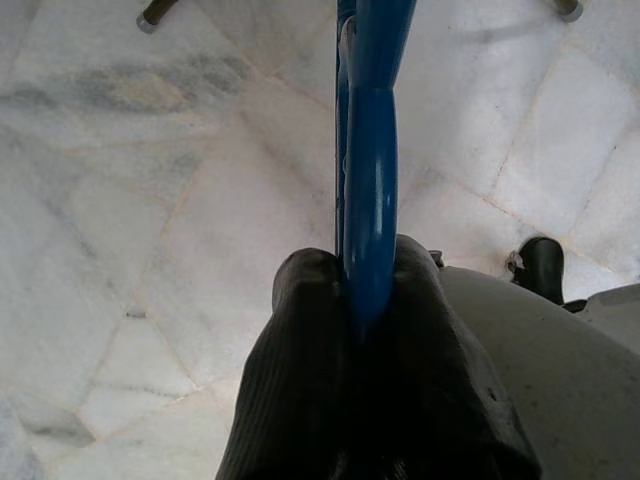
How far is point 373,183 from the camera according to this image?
68mm

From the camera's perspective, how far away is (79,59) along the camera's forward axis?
0.616 metres

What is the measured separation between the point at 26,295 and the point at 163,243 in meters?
0.247

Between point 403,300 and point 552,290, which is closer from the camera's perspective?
point 403,300

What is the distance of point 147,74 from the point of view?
0.615 metres

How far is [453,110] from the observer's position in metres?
0.609

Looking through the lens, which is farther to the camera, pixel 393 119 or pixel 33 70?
pixel 33 70

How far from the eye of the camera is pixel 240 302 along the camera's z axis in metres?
0.645

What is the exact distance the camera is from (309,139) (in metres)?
0.617

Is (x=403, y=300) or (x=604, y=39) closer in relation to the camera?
(x=403, y=300)

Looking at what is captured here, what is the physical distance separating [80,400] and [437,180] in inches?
26.90

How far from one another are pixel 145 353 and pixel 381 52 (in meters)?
0.700

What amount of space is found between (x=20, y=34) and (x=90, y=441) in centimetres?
66.0

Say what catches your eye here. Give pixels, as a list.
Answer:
- blue hanger (367, 151)

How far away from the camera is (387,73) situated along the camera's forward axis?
67 mm

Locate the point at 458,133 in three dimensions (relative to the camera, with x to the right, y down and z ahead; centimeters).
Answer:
(20.4, -16.0, 61.2)

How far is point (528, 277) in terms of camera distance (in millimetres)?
615

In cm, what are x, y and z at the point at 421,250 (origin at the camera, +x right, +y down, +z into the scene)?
(2.0, 0.2, 8.4)
